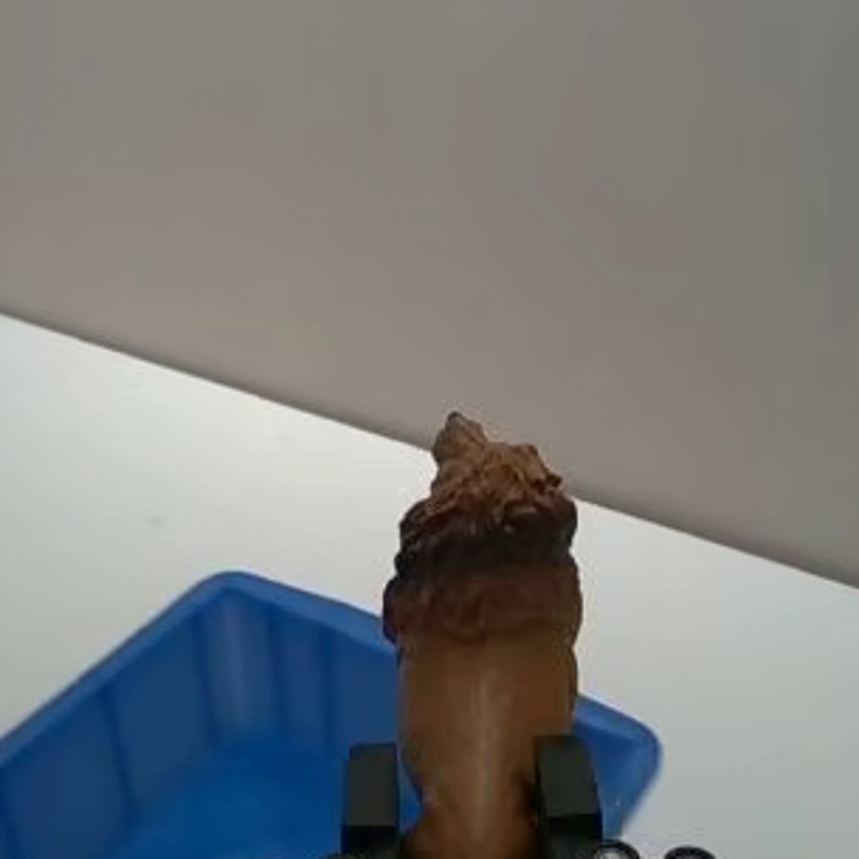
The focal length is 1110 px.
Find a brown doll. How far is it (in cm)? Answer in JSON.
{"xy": [483, 632], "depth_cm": 17.5}
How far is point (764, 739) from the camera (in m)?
0.446
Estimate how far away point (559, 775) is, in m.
0.161
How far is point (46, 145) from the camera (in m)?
0.698
